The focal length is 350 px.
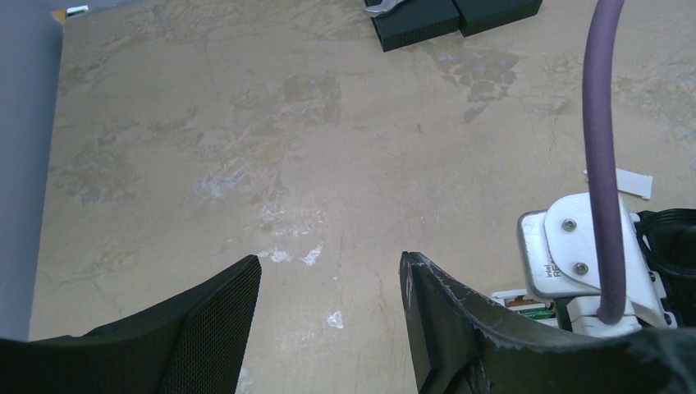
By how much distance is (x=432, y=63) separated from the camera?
44.3cm

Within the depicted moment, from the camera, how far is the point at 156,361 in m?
0.065

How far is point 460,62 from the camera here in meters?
0.439

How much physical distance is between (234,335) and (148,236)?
35.6 cm

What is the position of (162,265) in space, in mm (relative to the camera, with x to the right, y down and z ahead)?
(-214, 73, 392)

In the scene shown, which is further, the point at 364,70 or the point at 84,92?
the point at 84,92

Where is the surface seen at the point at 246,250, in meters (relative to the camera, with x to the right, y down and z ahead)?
(-0.118, 0.056, 0.387)

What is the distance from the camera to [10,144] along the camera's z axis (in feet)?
1.436

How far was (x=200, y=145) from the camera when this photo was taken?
0.440 m

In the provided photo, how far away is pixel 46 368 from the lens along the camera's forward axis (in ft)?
0.144

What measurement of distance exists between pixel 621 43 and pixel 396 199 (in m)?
0.339

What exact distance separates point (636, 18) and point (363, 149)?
0.379m

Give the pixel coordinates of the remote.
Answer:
[525,302]

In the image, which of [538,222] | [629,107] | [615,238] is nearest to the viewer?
[615,238]

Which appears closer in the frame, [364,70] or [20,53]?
[364,70]

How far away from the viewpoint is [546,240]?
0.159 meters

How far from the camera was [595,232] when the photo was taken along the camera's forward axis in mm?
113

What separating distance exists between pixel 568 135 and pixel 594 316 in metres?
0.316
